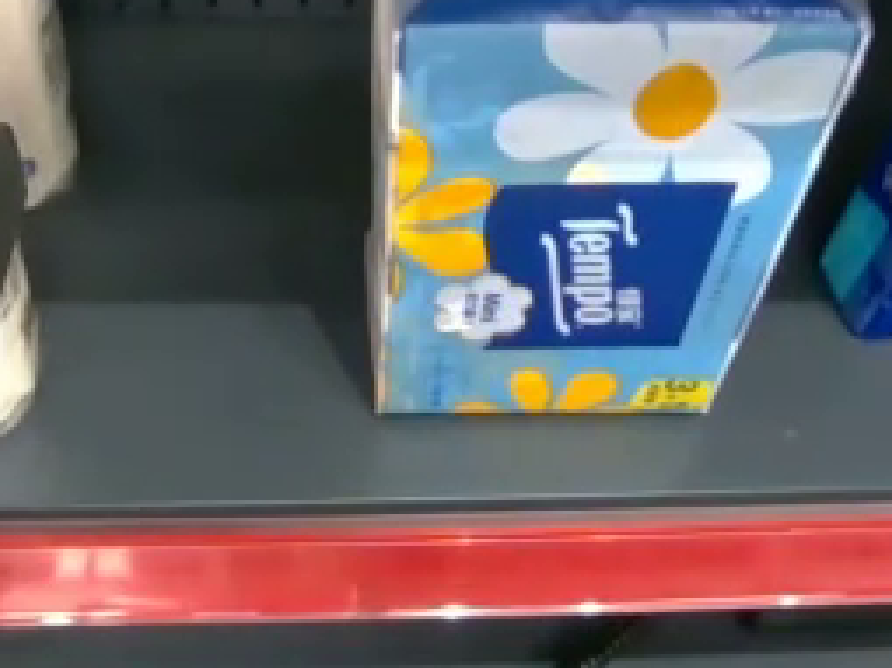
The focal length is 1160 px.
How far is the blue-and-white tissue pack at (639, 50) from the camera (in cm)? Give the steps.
Physical span ≈ 13.7 cm
Opposite edges: (376, 50), (862, 50)
Span in pixels = 862 − 376 = 486 px
Distance from the camera = focal length × physical span ÷ span in pixels = 1160 × 13.7 ÷ 486 = 32.7 cm
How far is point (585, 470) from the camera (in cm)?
44.5
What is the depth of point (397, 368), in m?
0.433
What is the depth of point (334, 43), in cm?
61.7
